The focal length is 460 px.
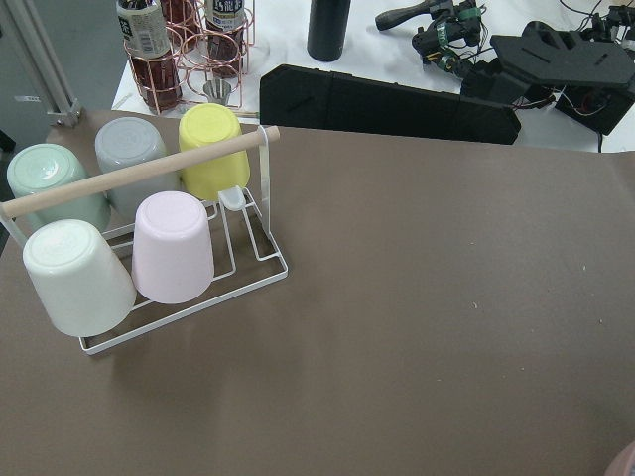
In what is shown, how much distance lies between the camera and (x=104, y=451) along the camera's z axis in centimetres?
42.8

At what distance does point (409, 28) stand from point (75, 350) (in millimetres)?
874

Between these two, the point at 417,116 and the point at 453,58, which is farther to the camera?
the point at 453,58

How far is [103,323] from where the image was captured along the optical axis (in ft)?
1.299

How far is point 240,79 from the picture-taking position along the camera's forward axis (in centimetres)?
79.6

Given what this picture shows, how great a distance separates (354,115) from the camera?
704 mm

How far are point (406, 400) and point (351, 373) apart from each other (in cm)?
6.2

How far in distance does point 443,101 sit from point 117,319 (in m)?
0.515

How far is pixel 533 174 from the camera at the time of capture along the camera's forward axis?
66.2 cm

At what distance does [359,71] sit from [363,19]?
0.167 metres

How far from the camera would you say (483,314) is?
1.774 feet

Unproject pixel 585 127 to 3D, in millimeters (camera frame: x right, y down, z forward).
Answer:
(511, -216, 878)

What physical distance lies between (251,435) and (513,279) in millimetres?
359

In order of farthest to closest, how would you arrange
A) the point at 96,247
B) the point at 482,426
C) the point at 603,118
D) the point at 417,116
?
1. the point at 603,118
2. the point at 417,116
3. the point at 482,426
4. the point at 96,247

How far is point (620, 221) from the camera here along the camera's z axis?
24.95 inches

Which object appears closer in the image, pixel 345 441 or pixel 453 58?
pixel 345 441

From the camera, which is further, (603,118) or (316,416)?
(603,118)

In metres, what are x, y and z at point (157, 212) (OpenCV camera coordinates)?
(-0.131, -0.023, 0.377)

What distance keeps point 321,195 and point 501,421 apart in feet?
1.095

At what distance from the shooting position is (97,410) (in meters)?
0.446

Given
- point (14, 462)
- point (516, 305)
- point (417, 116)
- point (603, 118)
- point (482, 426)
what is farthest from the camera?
point (603, 118)

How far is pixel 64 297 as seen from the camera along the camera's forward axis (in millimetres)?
362

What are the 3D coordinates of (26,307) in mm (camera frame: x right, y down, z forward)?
(-310, 72, 489)
